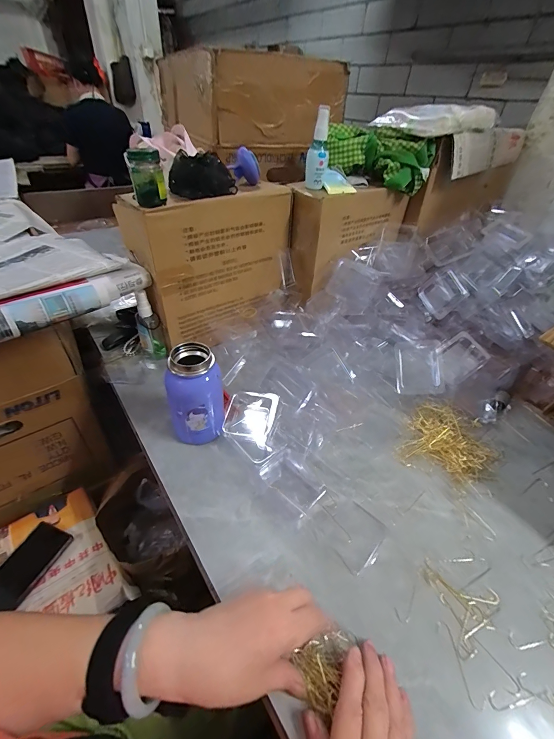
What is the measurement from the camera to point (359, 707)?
0.255 metres

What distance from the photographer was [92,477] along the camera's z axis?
2.462 ft

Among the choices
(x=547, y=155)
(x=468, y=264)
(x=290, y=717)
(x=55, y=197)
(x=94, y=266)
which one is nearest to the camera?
(x=290, y=717)

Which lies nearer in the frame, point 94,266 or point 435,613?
point 435,613

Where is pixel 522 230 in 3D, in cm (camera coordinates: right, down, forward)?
(51.6, -29.3, 67.6)

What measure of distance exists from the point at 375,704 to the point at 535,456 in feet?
1.380

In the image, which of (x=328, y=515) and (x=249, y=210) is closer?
(x=328, y=515)

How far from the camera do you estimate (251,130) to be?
2.262 feet

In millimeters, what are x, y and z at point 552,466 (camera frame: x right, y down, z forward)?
(417, 147, 487)

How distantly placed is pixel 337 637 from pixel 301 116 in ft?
3.023

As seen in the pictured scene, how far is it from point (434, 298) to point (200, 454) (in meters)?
0.582

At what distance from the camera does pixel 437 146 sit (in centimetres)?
64.1

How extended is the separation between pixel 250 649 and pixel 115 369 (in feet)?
1.665

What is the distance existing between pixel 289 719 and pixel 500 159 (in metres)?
1.038

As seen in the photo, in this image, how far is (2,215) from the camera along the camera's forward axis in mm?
796

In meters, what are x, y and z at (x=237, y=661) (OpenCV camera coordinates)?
(-0.029, 0.216, 0.238)

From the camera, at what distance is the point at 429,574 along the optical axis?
0.360 meters

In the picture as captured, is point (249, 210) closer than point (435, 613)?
No

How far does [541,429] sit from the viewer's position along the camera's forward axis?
1.791 feet

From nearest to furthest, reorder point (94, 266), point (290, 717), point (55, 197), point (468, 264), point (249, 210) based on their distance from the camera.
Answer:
1. point (290, 717)
2. point (94, 266)
3. point (249, 210)
4. point (468, 264)
5. point (55, 197)

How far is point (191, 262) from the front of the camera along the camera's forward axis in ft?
1.776

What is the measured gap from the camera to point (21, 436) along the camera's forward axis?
58.9 cm

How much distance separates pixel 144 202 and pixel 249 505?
446mm
